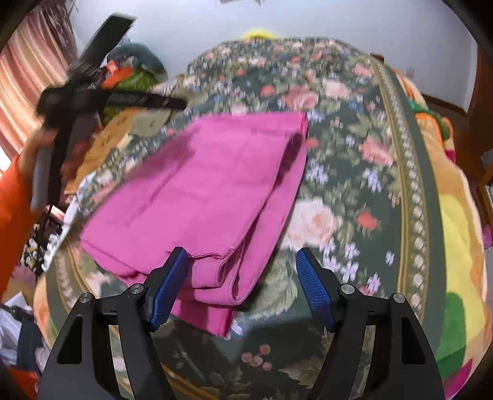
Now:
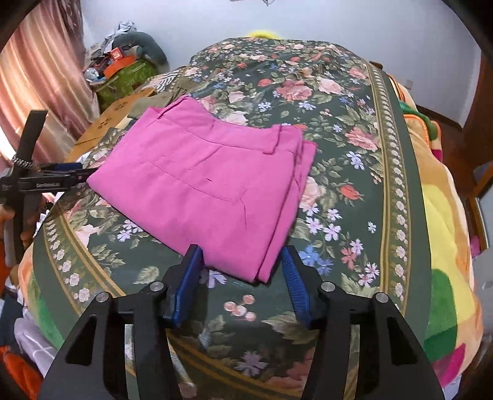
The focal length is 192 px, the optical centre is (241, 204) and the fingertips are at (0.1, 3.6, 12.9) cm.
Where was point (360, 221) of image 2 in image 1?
[378, 254]
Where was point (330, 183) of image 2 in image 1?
[347, 212]
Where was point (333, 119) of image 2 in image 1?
[344, 132]
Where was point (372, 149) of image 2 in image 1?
[388, 163]
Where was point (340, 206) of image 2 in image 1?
[358, 240]
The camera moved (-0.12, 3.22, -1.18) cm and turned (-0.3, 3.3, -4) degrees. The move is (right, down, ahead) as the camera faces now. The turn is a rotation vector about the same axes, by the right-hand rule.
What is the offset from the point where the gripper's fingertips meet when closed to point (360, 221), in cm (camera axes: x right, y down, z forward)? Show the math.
Match in image 1: (378, 254)
Lens distortion: too large to triangulate
Depth by eye ~ 13.9 cm
Right of the camera ~ 10.2 cm
Down from the camera ~ 1.5 cm
Offset = (right, down, depth) - fingertips = (10.2, 1.5, 13.9) - (0.1, 3.6, 12.9) = (10.1, -2.1, 1.0) cm
Would the fingertips close on that exact spot? no
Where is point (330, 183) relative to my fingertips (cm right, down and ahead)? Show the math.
Match in image 1: (347, 212)
Lens distortion: too large to triangulate
Depth by eye ~ 16.5 cm
Right of the camera ~ 8.4 cm
Down from the camera ~ -1.9 cm
Offset = (right, down, depth) - fingertips = (8.4, -1.9, 16.5) - (0.1, 3.6, 12.9) = (8.3, -5.5, 3.6) cm
Would the fingertips close on that exact spot? no
